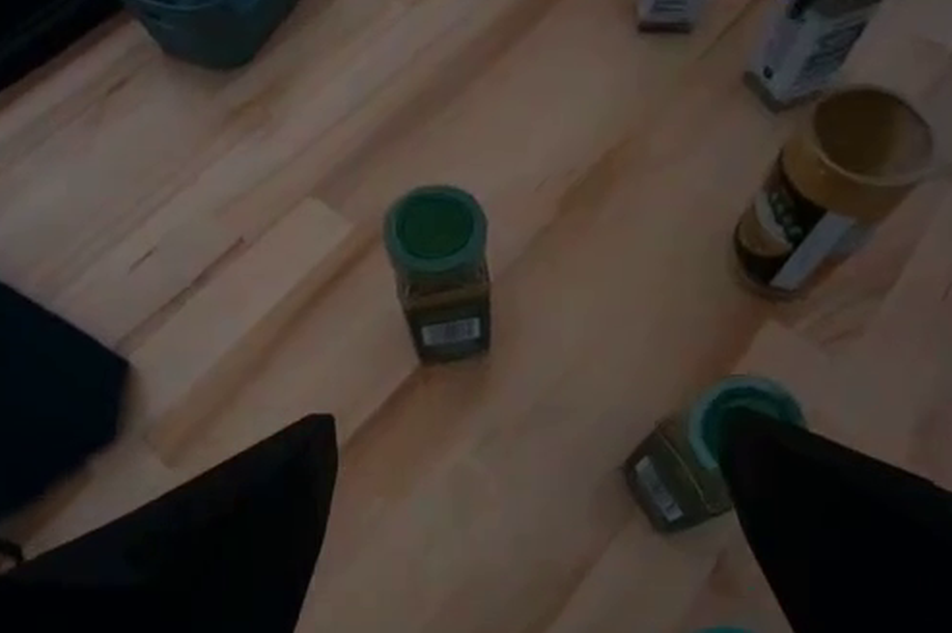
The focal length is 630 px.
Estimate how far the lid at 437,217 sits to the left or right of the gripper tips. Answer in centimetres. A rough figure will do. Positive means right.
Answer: -3
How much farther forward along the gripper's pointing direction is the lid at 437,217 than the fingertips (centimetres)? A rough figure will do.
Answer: 18
